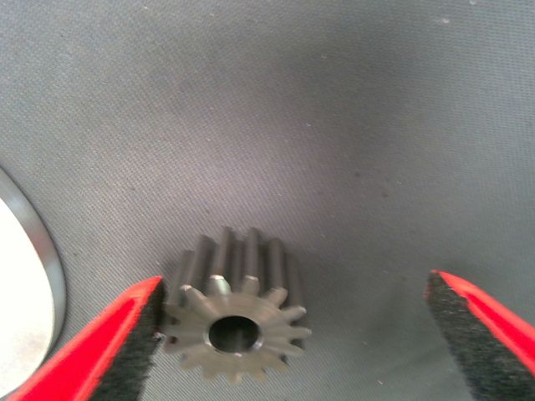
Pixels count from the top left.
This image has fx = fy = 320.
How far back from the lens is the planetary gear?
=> Around 8.6 centimetres
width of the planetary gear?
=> Around 3.4 centimetres
